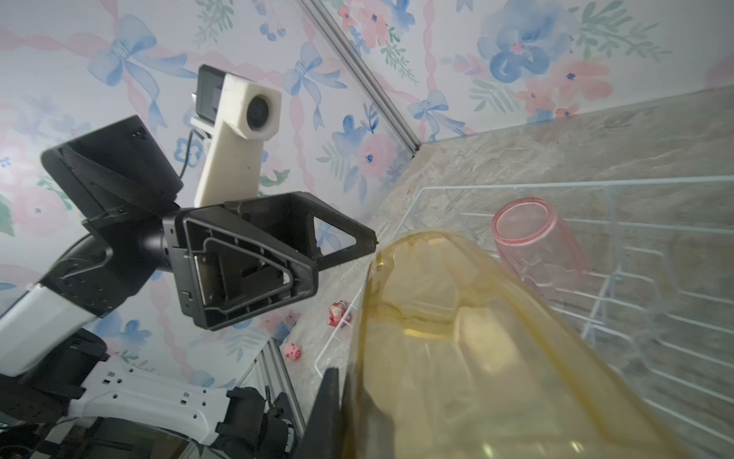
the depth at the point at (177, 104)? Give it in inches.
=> ~22.1 inches
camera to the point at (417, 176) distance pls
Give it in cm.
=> ~75.1 centimeters
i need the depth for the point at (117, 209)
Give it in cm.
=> ~18.1 centimeters
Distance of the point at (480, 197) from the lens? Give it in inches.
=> ~21.3 inches
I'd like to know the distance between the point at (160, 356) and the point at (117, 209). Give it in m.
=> ~0.633 meters
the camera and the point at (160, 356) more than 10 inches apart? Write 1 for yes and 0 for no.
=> 1
